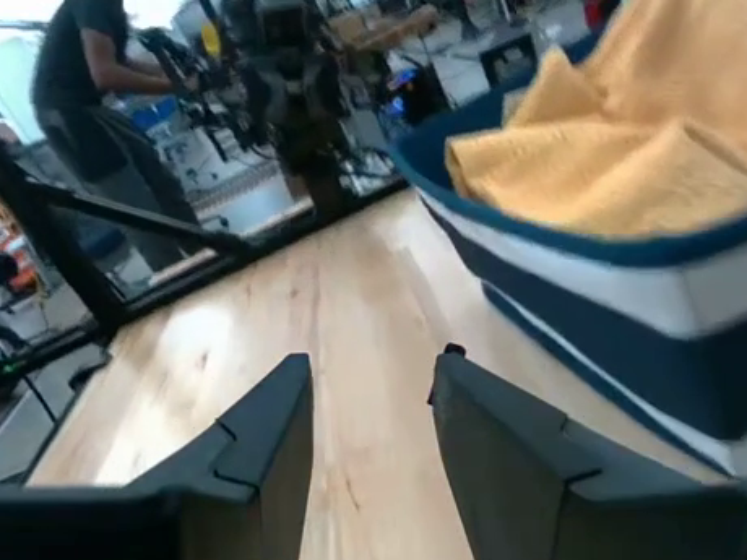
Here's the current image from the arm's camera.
**Question:** Tell me which way, left or right, the TCP should go for the yellow towel @ x=741, y=122. Answer in JSON.
**Answer:** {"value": "right"}

**Question:** how far ahead of the gripper tips is the yellow towel @ x=741, y=122 along its axis
Answer in cm. Answer in JSON.
**Answer:** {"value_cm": 20}

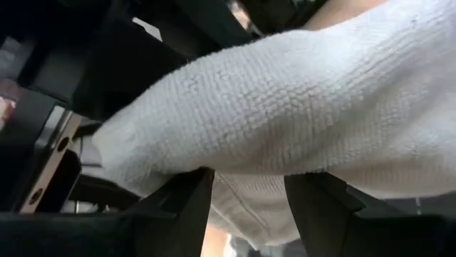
**Question:** Tell me which way, left or right, the TCP should go for the cloth @ x=328, y=100. Answer in JSON.
**Answer:** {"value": "right"}

